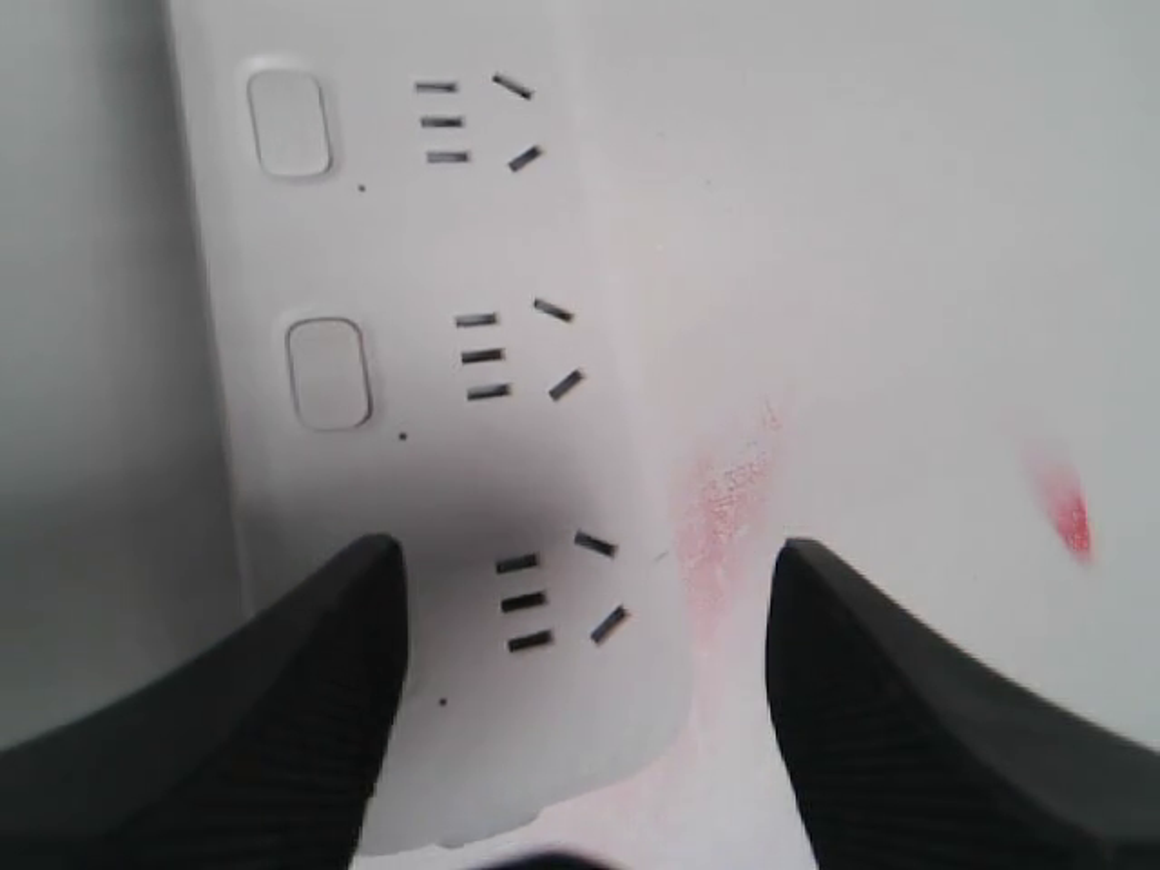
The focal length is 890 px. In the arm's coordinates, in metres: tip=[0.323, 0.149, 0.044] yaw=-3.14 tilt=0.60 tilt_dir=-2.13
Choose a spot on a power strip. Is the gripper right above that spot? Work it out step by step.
Power strip: pixel (452, 455)
Where the gripper would land: (521, 621)
Error right in the picture ≈ -0.013 m
Error up in the picture ≈ 0.027 m
Picture right, in the arm's axes = (cos(yaw), sin(yaw)) = (cos(-3.14), sin(-3.14)) = (-1.000, -0.002)
Picture up, in the arm's axes = (-sin(yaw), cos(yaw)) = (0.002, -1.000)
Move = error right * picture right + error up * picture up = -0.013 * (-1.000, -0.002) + 0.027 * (0.002, -1.000) = (0.013, -0.027) m
Goal = tip + move = (0.323, 0.149) + (0.013, -0.027) = (0.336, 0.122) m
Length of the move = sqrt(0.013^2 + (-0.027)^2) = 0.030 m
Lined up (within 0.02 m)? 0.030 >= 0.02, so no
